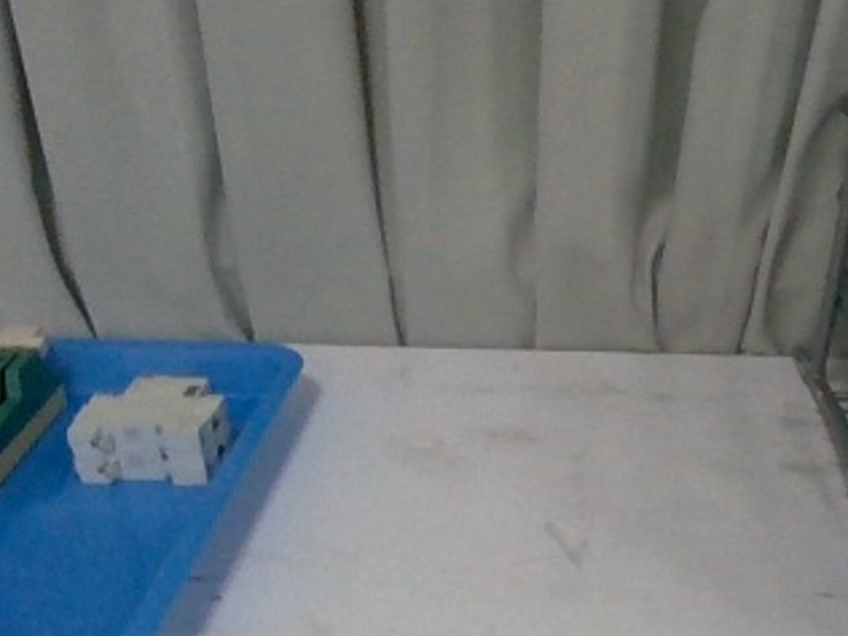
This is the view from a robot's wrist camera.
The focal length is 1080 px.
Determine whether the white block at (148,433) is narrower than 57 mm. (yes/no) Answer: no
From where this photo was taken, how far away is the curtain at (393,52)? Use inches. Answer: about 24.8 in
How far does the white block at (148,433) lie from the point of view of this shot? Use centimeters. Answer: about 59.1 cm
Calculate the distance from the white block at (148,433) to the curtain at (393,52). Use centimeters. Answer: about 26.2 cm
